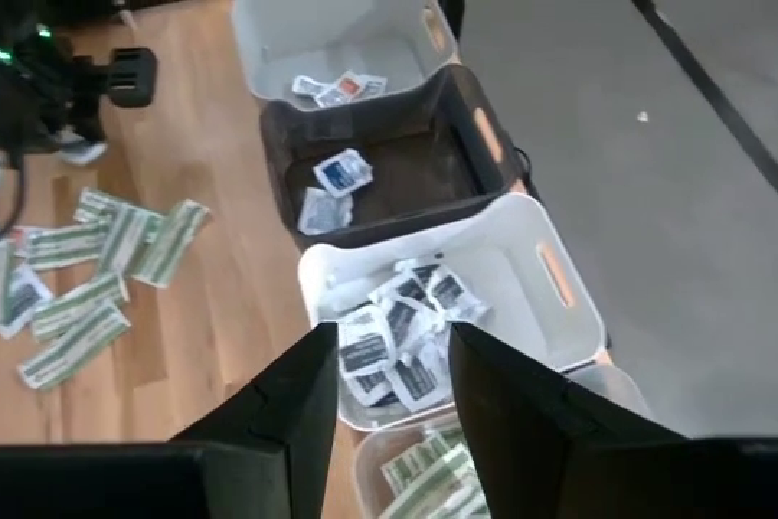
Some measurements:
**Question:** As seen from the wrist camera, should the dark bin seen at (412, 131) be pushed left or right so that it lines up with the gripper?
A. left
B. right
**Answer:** A

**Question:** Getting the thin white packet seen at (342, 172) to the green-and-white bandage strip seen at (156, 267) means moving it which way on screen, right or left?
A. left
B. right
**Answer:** A

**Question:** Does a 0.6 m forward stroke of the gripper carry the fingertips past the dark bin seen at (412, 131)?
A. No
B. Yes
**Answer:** B

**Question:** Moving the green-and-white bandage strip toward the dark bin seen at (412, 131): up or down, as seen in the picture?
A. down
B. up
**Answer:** B

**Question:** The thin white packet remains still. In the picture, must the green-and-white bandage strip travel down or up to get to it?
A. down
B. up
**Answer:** B

